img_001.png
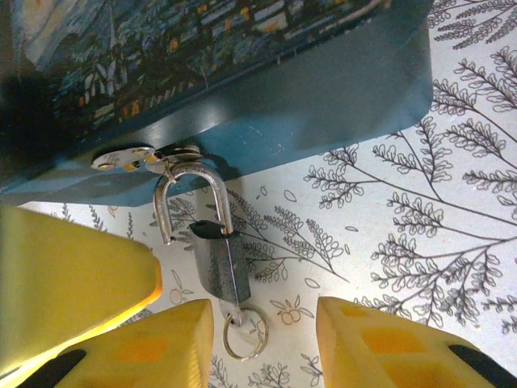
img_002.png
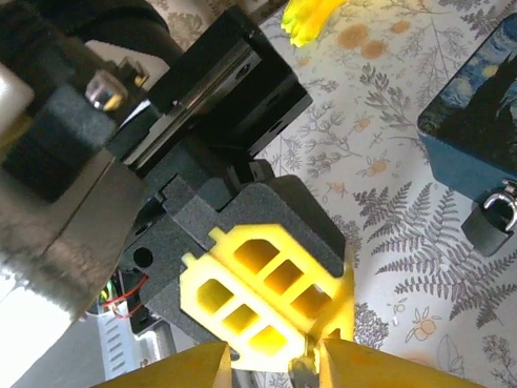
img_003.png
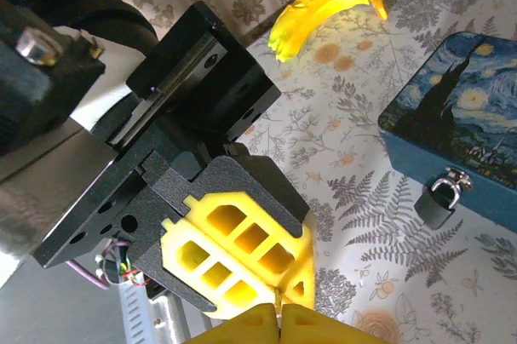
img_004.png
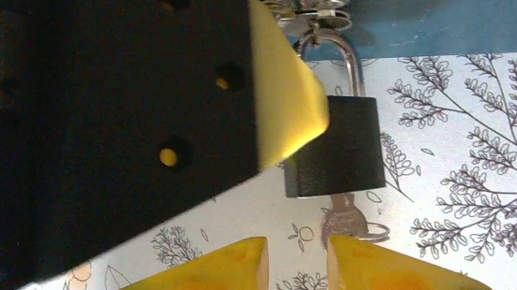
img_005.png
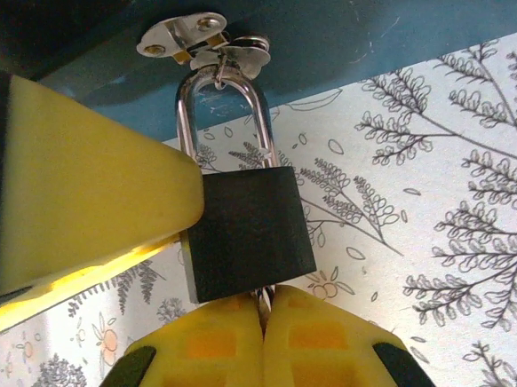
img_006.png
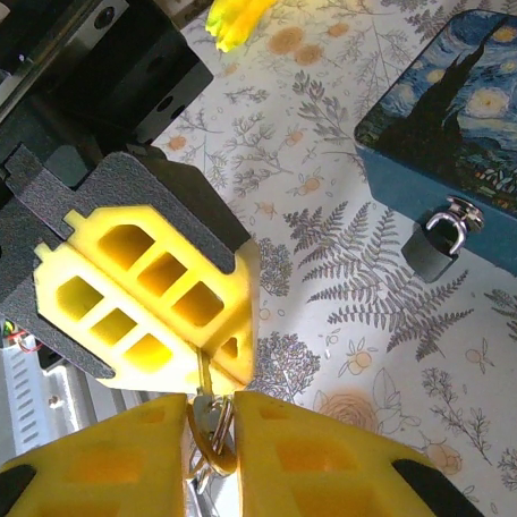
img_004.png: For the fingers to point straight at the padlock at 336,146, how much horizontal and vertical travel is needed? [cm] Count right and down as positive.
[+1.2, -1.9]
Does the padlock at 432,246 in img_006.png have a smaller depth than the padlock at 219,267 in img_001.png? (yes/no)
No
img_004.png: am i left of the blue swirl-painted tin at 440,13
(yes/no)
Yes
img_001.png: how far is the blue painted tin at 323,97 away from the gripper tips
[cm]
6.3
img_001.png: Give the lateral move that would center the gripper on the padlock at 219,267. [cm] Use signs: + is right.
-1.7
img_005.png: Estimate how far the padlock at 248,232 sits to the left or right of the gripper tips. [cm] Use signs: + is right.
-0.4
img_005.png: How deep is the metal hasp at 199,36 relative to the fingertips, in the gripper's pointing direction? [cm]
1.4
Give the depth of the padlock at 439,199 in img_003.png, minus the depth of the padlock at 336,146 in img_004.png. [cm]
19.3
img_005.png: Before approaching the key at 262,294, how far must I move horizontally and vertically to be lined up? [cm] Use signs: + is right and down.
[+0.0, -1.0]
